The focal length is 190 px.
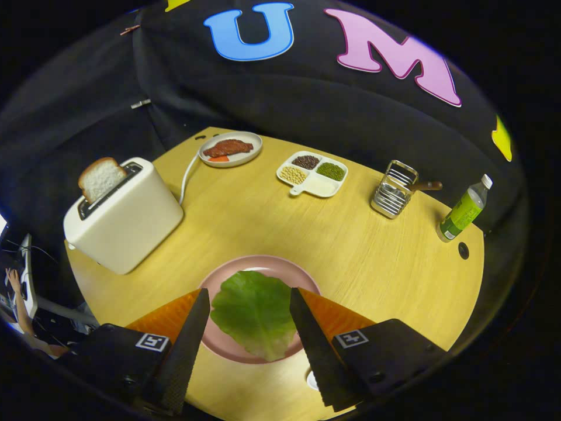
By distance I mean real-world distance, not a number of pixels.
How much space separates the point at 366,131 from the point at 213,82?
0.584 meters

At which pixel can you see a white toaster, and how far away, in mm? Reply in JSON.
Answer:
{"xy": [128, 225], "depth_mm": 267}

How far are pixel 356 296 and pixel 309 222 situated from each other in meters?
0.192

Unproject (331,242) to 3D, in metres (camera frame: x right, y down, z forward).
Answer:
(0.100, 0.070, 0.357)

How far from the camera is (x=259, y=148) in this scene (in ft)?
1.801

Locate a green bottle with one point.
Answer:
(463, 212)

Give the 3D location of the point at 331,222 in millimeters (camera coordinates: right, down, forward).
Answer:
(106, 28, 390)

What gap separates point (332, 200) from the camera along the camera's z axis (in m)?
0.431

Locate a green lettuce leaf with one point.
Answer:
(255, 313)

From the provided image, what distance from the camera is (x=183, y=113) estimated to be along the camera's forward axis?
0.742 meters

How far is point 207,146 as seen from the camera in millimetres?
583

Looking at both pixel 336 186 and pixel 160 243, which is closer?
pixel 160 243

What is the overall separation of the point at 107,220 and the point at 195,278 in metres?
0.203

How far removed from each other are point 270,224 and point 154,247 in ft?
0.854

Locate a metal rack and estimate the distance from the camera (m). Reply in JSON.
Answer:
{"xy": [393, 190], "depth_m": 0.356}

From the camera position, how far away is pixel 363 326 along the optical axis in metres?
0.083

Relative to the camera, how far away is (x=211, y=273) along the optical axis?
0.283m

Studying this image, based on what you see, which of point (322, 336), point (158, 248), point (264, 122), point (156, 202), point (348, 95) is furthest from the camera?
point (264, 122)

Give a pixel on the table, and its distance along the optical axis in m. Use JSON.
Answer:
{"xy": [339, 234], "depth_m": 0.370}

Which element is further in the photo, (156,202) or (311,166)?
(311,166)

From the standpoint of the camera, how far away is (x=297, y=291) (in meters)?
0.142

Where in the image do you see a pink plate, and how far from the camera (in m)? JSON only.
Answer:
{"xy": [222, 344], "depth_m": 0.217}

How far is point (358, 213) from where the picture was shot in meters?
0.404
